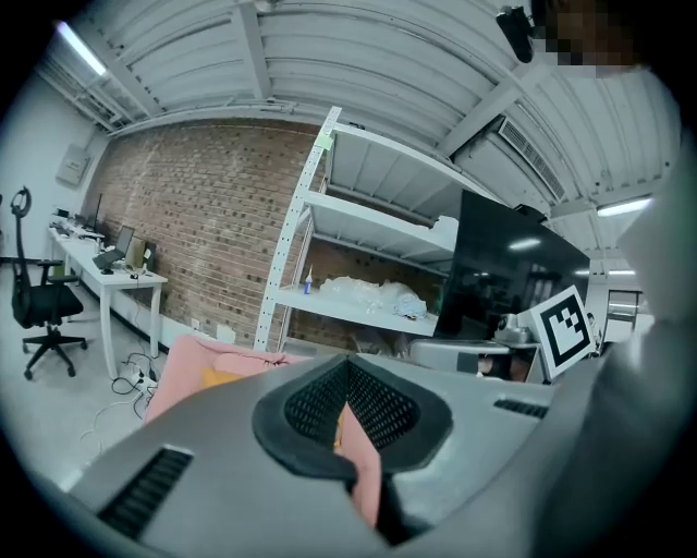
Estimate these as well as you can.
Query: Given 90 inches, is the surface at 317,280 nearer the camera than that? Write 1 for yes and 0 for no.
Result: 1
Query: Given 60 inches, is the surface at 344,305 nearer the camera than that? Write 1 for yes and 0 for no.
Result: 1
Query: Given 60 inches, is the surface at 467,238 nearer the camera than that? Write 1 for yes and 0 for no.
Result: 1
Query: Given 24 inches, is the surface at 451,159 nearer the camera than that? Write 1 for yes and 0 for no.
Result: 0
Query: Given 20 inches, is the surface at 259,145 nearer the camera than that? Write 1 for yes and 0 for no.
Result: 0
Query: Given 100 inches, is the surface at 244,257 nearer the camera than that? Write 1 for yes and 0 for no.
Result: 1
